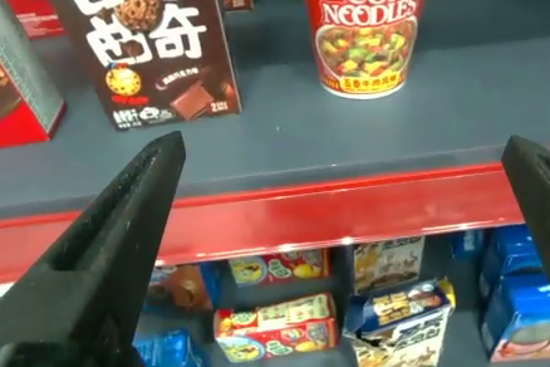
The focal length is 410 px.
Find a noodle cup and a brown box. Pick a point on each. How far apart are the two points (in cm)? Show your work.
Noodle cup: at (364, 15), depth ≈ 21.5 cm
Brown box: at (143, 34), depth ≈ 21.3 cm
Difference in the image plane ≈ 11.6 cm
Depth difference = 21.5 - 21.3 = 0.2 cm
Total distance = √(difference in the image plane² + depth difference²) = √(11.6² + 0.2²) = 11.6 cm
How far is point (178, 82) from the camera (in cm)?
23.6
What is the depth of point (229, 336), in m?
0.46
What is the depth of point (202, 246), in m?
0.22
